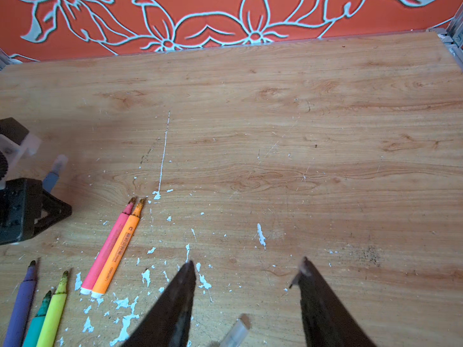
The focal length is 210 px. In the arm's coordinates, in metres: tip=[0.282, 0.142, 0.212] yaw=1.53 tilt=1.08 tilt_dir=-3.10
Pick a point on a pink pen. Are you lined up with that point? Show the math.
Pink pen: at (102, 256)
Going straight down, the gripper lands at: (270, 294)
Error right in the picture ≈ -0.224 m
Error up in the picture ≈ 0.044 m
Picture right, in the arm's axes = (cos(yaw), sin(yaw)) = (cos(1.53), sin(1.53)) = (0.041, 0.999)
Picture up, in the arm's axes = (-sin(yaw), cos(yaw)) = (-0.999, 0.041)
Move = error right * picture right + error up * picture up = -0.224 * (0.041, 0.999) + 0.044 * (-0.999, 0.041) = (-0.053, -0.222) m
New position = tip + move = (0.282, 0.142) + (-0.053, -0.222) = (0.229, -0.080) m
Length of the move = sqrt((-0.053)^2 + (-0.222)^2) = 0.228 m
Lined up (within 0.02 m)? 0.228 >= 0.02, so no
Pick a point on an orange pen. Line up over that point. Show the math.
Orange pen: at (104, 277)
Going straight down, the gripper lands at: (270, 294)
Error right in the picture ≈ -0.212 m
Error up in the picture ≈ 0.020 m
Picture right, in the arm's axes = (cos(yaw), sin(yaw)) = (cos(1.53), sin(1.53)) = (0.041, 0.999)
Picture up, in the arm's axes = (-sin(yaw), cos(yaw)) = (-0.999, 0.041)
Move = error right * picture right + error up * picture up = -0.212 * (0.041, 0.999) + 0.020 * (-0.999, 0.041) = (-0.029, -0.211) m
New position = tip + move = (0.282, 0.142) + (-0.029, -0.211) = (0.253, -0.069) m
Length of the move = sqrt((-0.029)^2 + (-0.211)^2) = 0.213 m
Already lined up (within 0.02 m)? 0.213 >= 0.02, so no
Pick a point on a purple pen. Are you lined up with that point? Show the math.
Purple pen: at (18, 321)
Going straight down, the gripper lands at: (270, 294)
Error right in the picture ≈ -0.312 m
Error up in the picture ≈ -0.022 m
Picture right, in the arm's axes = (cos(yaw), sin(yaw)) = (cos(1.53), sin(1.53)) = (0.041, 0.999)
Picture up, in the arm's axes = (-sin(yaw), cos(yaw)) = (-0.999, 0.041)
Move = error right * picture right + error up * picture up = -0.312 * (0.041, 0.999) + (-0.022) * (-0.999, 0.041) = (0.009, -0.313) m
New position = tip + move = (0.282, 0.142) + (0.009, -0.313) = (0.291, -0.171) m
Length of the move = sqrt(0.009^2 + (-0.313)^2) = 0.313 m
Lined up (within 0.02 m)? 0.313 >= 0.02, so no
